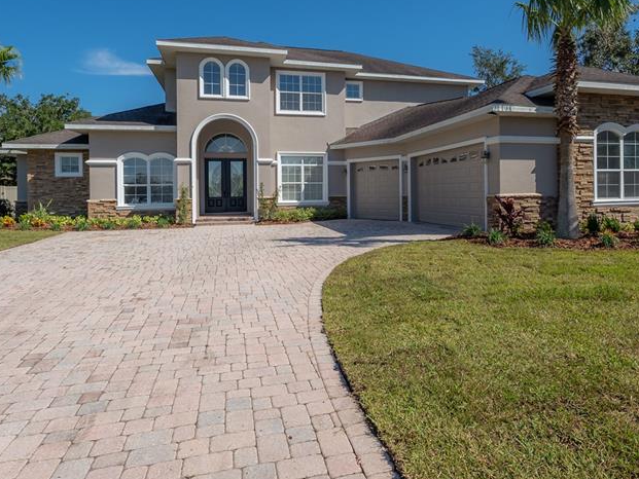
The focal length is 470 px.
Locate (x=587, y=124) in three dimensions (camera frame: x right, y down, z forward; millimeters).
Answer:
(7675, -3292, 12508)

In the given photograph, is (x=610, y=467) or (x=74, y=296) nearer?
(x=610, y=467)

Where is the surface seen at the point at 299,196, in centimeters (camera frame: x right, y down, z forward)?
(-73, -182, 1979)

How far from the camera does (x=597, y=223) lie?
11.1 meters

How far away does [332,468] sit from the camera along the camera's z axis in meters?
2.76

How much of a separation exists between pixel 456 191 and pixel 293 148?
7.85 meters

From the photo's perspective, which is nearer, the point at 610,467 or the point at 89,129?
the point at 610,467

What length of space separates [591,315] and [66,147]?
21.7 meters

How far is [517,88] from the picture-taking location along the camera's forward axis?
13.2 m

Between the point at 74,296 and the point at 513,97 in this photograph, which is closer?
the point at 74,296

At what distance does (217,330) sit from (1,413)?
2.10 m

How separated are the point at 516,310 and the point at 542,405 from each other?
2.29 m

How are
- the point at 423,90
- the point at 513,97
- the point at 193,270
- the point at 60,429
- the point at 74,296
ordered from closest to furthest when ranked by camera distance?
1. the point at 60,429
2. the point at 74,296
3. the point at 193,270
4. the point at 513,97
5. the point at 423,90

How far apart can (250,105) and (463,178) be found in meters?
9.25

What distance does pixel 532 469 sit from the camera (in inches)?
97.3

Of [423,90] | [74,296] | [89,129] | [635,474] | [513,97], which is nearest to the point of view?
[635,474]

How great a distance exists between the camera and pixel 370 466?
273cm

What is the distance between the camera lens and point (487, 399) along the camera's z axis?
10.7ft

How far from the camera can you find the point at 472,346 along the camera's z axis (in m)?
4.24

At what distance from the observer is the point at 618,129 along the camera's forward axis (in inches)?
497

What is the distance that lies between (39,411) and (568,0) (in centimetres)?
1189

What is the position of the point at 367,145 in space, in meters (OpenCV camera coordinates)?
(1.91, -3.63, 17.71)

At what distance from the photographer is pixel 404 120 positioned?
1767cm
